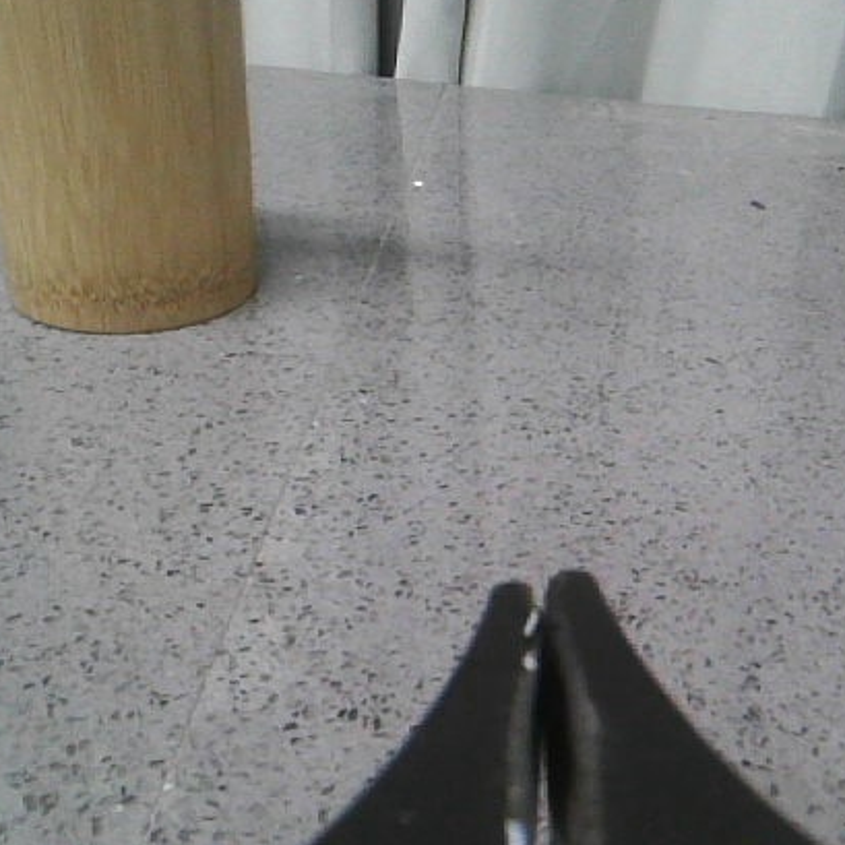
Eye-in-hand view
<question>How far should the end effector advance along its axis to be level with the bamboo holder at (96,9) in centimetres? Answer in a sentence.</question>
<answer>Measured along the approach axis, the fingertips are short of the bamboo holder by 18.7 cm.</answer>
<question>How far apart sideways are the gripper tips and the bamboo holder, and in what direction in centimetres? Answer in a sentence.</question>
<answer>Laterally, the bamboo holder lies away from the gripper tips by 11.7 cm to the left.</answer>
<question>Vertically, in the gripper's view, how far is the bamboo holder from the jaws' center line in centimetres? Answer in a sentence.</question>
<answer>In the gripper's frame, the bamboo holder sits relative to its pointing line, up or down, at 6.8 cm up.</answer>
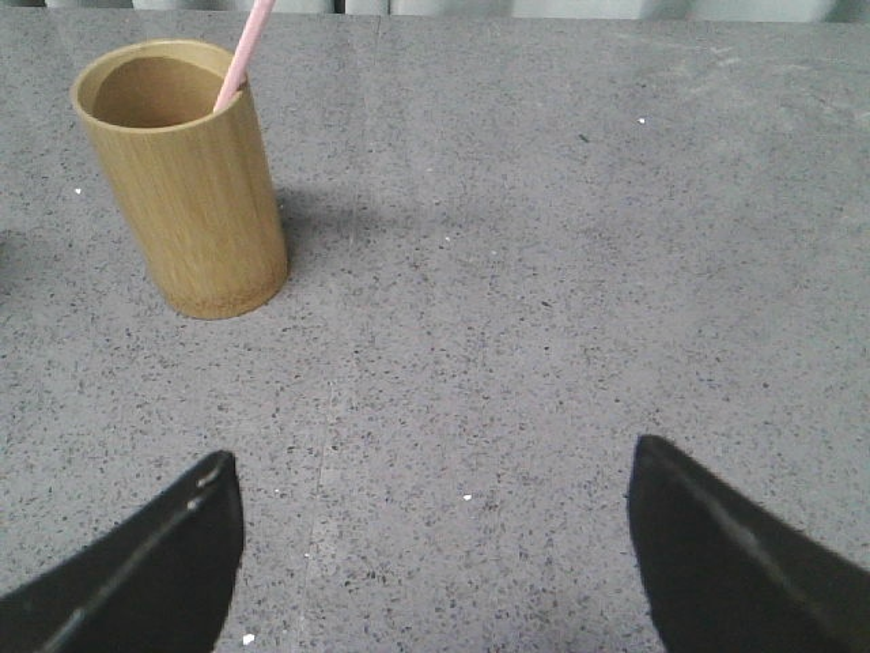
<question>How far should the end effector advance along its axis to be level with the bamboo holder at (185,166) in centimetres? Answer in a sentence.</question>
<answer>Measured along the approach axis, the fingertips are short of the bamboo holder by 21.1 cm.</answer>
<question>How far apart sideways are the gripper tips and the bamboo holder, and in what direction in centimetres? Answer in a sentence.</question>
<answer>Laterally, the bamboo holder lies away from the gripper tips by 11.3 cm to the left.</answer>
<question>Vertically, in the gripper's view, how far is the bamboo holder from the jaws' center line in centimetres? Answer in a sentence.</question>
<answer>In the gripper's frame, the bamboo holder sits relative to its pointing line, up or down, at 2.6 cm up.</answer>
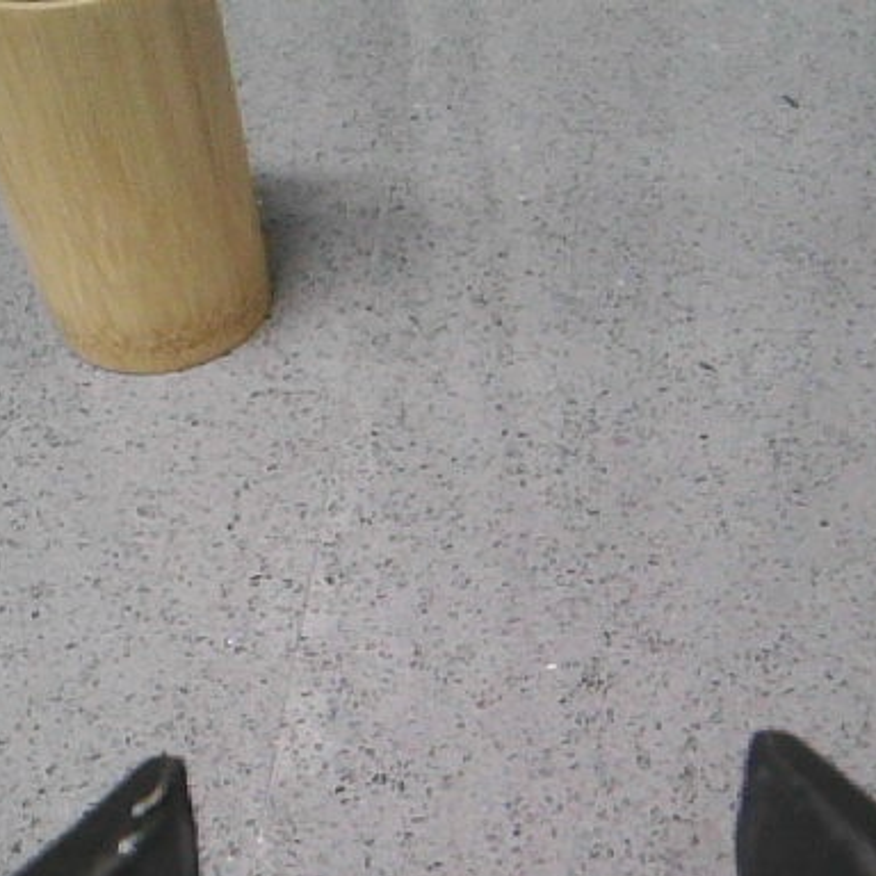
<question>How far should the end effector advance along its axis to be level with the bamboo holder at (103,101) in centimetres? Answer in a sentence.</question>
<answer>Measured along the approach axis, the fingertips are short of the bamboo holder by 22.8 cm.</answer>
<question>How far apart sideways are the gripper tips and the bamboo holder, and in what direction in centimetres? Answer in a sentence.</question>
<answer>Laterally, the bamboo holder lies away from the gripper tips by 9.7 cm to the left.</answer>
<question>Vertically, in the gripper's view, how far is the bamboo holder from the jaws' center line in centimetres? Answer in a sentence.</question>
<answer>In the gripper's frame, the bamboo holder sits relative to its pointing line, up or down, at 7.1 cm up.</answer>
